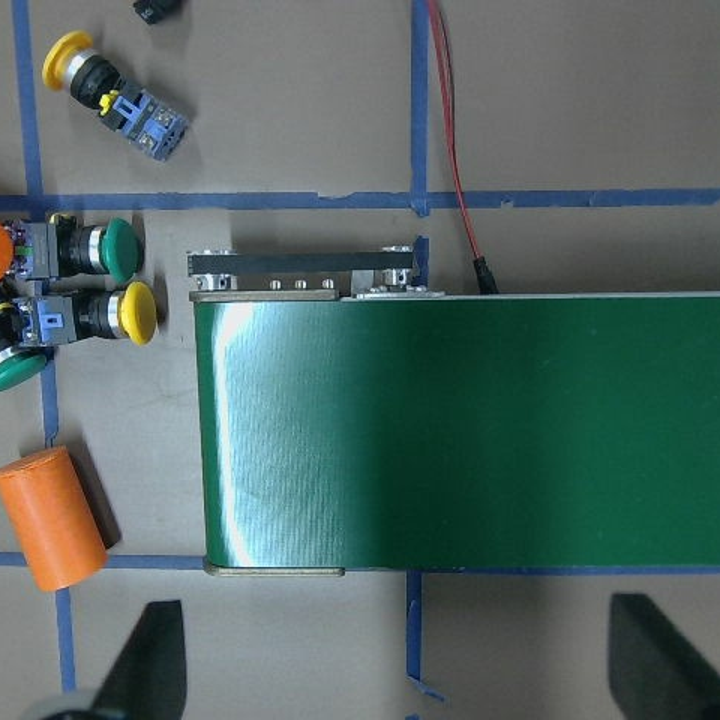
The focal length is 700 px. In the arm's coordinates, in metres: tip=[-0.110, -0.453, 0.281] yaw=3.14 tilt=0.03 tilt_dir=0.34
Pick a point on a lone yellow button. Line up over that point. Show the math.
Lone yellow button: pixel (93, 83)
Spot straight below the gripper: (375, 421)
Error right in the image: about -0.155 m
Error up in the image: about 0.190 m
Image right, in the arm's axes = (cos(yaw), sin(yaw)) = (cos(3.14), sin(3.14)) = (-1.000, 0.002)
Image up, in the arm's axes = (-sin(yaw), cos(yaw)) = (-0.002, -1.000)
Move = error right * image right + error up * image up = -0.155 * (-1.000, 0.002) + 0.190 * (-0.002, -1.000) = (0.155, -0.190) m
Goal = tip + move = (-0.110, -0.453) + (0.155, -0.190) = (0.045, -0.643) m
Length of the move = sqrt(0.155^2 + (-0.190)^2) = 0.245 m
Lined up before the move (within 0.02 m)? 0.245 >= 0.02, so no
